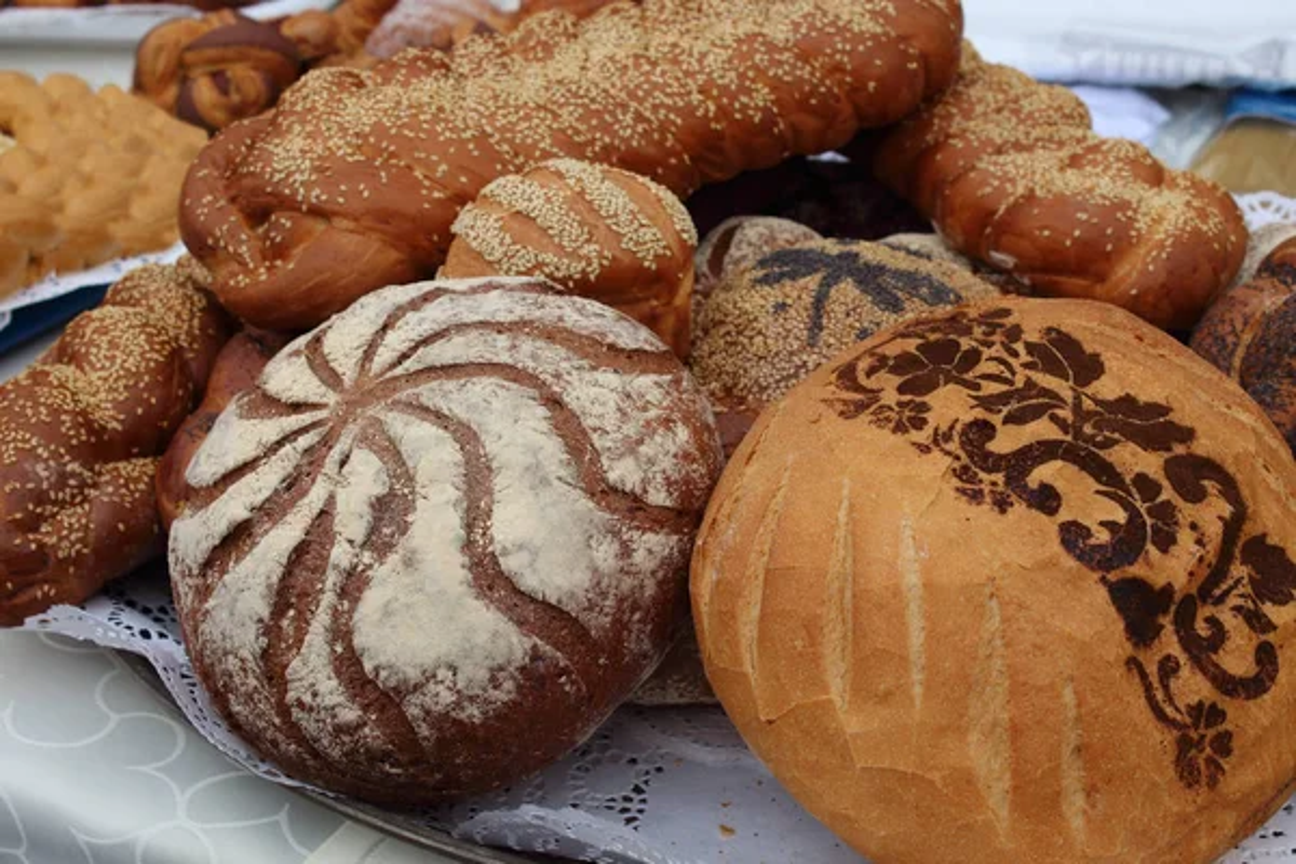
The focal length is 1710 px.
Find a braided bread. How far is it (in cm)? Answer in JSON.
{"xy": [1061, 199], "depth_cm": 85.7}
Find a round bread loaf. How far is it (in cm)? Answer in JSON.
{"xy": [443, 534], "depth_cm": 65.5}
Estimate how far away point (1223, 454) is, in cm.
64.3
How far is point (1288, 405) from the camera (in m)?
0.73
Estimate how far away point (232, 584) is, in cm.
67.2
